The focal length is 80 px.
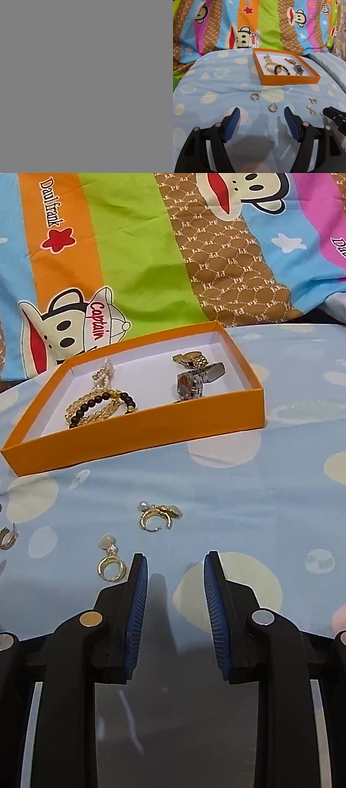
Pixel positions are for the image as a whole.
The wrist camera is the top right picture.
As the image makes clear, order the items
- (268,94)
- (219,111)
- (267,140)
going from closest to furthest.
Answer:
(267,140) < (219,111) < (268,94)

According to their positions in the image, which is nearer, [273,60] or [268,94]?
[268,94]

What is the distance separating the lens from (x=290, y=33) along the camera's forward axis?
1.471 ft

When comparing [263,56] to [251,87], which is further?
[263,56]

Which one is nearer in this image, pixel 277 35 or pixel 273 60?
pixel 273 60

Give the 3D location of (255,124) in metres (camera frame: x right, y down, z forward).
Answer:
(-0.007, 0.066, 0.132)

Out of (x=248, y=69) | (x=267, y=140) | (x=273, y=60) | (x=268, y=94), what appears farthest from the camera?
(x=273, y=60)

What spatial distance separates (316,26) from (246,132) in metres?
0.945

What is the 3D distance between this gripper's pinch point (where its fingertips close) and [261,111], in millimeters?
25

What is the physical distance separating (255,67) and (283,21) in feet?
1.524

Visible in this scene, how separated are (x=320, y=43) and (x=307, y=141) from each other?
33.18 inches

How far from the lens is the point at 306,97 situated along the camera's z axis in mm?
188

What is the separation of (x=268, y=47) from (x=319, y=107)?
420 mm

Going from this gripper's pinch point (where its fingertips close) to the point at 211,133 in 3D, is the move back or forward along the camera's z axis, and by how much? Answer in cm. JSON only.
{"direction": "back", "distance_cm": 7.2}

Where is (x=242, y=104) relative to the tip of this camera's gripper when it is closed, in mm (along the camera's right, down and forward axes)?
(-35, 2, 28)

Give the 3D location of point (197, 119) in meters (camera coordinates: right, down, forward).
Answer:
(-0.121, 0.064, 0.116)

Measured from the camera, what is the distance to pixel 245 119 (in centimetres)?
13.7

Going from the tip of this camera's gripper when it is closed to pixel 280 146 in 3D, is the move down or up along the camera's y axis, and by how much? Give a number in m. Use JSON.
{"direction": "down", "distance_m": 0.063}

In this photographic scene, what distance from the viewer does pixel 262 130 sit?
0.407 feet

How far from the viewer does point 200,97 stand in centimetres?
15.4

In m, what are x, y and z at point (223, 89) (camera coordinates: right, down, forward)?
(-0.085, 0.007, 0.179)

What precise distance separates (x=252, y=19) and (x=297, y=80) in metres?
0.458

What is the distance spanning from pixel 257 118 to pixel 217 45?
1.470 ft

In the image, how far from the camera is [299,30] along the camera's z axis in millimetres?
472

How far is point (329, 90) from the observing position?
0.225m

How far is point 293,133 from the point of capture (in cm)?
7.5

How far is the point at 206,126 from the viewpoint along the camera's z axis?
113 millimetres
